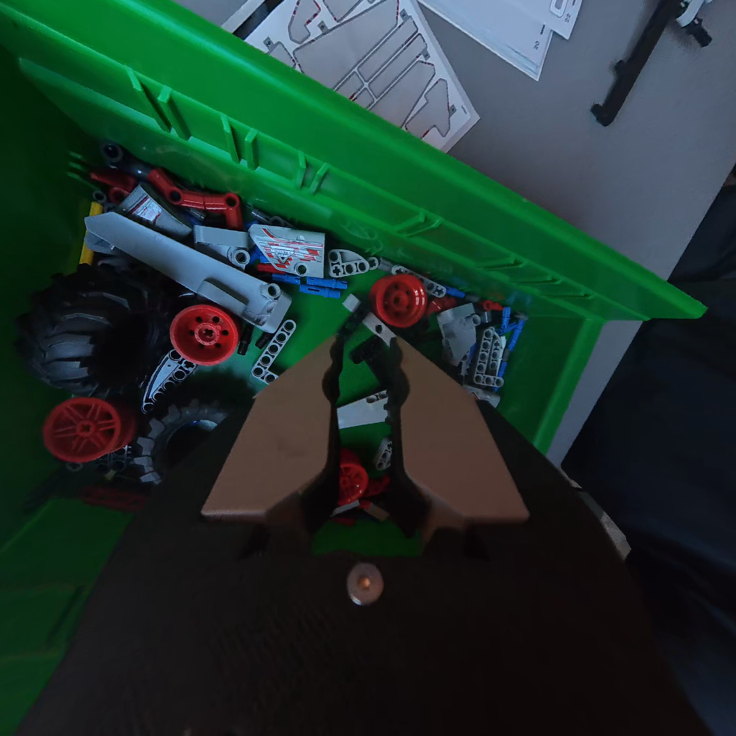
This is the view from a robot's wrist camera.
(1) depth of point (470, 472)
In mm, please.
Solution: The camera is 72 millimetres from point (470, 472).
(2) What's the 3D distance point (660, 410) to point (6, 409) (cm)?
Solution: It comes to 40.4 centimetres.
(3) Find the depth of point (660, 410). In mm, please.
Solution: The camera is 252 millimetres from point (660, 410).
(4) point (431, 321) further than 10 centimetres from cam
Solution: Yes
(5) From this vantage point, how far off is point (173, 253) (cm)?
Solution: About 14.2 centimetres.
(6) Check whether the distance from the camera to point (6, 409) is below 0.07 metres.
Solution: No
